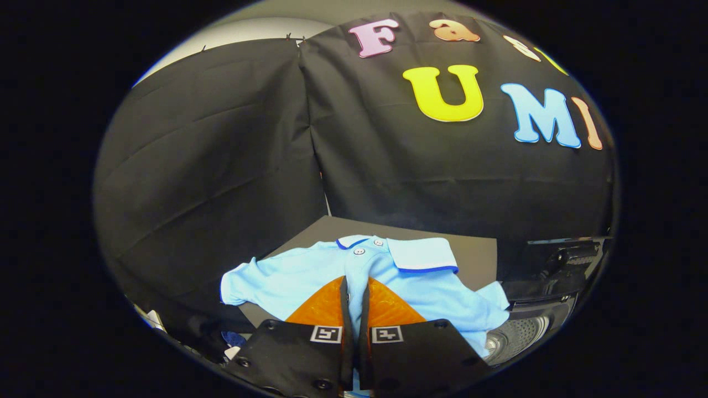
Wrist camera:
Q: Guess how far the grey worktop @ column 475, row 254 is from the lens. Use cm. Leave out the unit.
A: 22.3
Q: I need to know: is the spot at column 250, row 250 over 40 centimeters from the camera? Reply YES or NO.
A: YES.
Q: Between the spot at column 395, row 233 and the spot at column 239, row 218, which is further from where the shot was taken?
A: spot at column 239, row 218
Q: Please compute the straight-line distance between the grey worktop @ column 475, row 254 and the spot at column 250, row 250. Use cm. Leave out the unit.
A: 77.2
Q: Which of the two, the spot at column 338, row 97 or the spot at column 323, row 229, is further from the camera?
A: spot at column 338, row 97
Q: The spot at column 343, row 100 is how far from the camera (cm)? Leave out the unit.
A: 65.3
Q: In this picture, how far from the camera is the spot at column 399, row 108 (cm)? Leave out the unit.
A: 63.0
